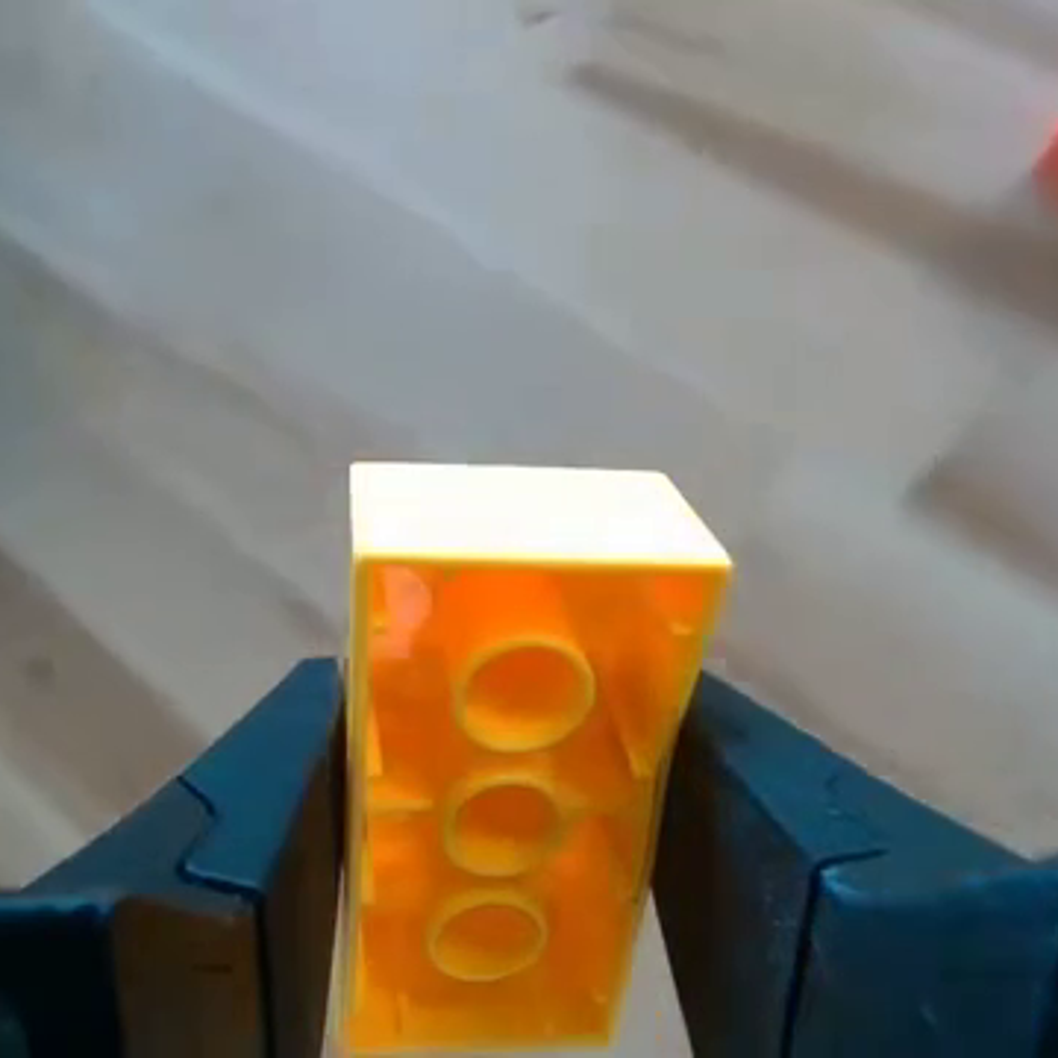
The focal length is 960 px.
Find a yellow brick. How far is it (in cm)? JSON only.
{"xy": [527, 747], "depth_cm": 8.4}
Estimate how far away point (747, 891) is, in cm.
7.0
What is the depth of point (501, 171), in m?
0.230
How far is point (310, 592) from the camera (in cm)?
23.7
